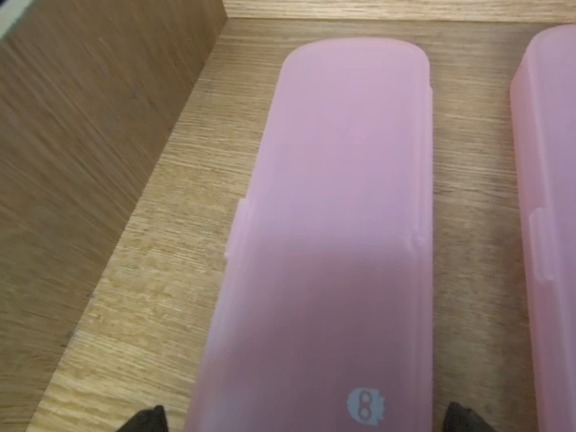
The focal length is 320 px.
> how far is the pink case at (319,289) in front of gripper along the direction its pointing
2.7 centimetres
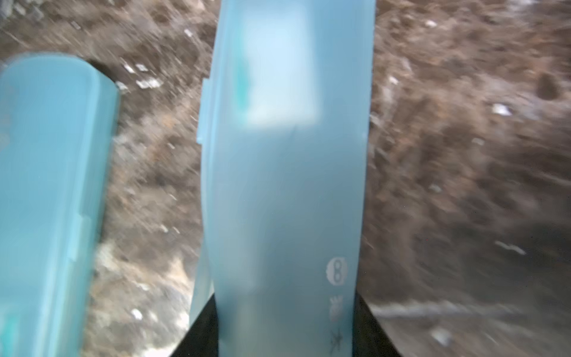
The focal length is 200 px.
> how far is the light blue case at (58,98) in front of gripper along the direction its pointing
6.9 centimetres
